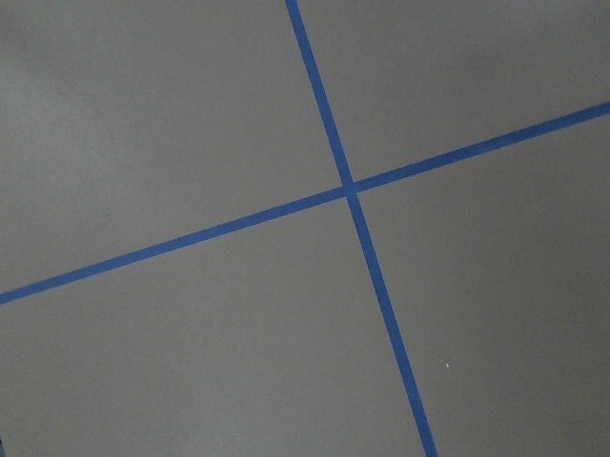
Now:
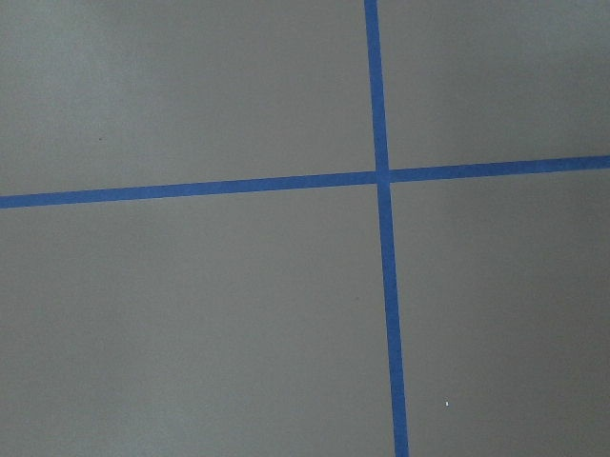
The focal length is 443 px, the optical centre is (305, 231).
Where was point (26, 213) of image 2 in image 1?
[63, 290]
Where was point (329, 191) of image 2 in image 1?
[307, 212]
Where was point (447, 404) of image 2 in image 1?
[447, 366]
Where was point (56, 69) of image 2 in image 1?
[56, 164]
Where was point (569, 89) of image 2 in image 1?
[490, 75]
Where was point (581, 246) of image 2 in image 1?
[531, 207]
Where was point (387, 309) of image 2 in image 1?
[379, 299]
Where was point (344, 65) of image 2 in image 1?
[294, 102]
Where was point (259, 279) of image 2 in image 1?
[268, 299]
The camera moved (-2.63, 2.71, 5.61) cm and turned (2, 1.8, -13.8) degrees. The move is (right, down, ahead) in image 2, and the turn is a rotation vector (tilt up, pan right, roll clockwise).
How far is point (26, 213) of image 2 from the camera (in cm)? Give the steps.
Same point in image 1: (63, 290)
Lens distortion: small
Without the rotation = (63, 290) rotated by (-2, -1.8, 13.8) degrees = (35, 244)
Parallax in y = 244 − 213 = 31 px
Pixels from centre = 244 − 231 = 13 px
Depth = (focal length × move down − pixels from centre × move ahead) / parallax = (443 × 2.71 − 13 × 5.61) / 31 = (1200.53 − 72.93) / 31 = 1127.6 / 31 = 36.4 cm
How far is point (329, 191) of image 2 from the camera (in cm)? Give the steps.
Same point in image 1: (307, 212)
Lens distortion: small
Without the rotation = (307, 212) rotated by (-2, -1.8, 13.8) degrees = (296, 227)
Parallax in y = 227 − 191 = 36 px
Pixels from centre = 227 − 231 = -4 px
Depth = (focal length × move down − pixels from centre × move ahead) / parallax = (443 × 2.71 − (-4) × 5.61) / 36 = (1200.53 − (-22.44)) / 36 = 1222.97 / 36 = 34.0 cm
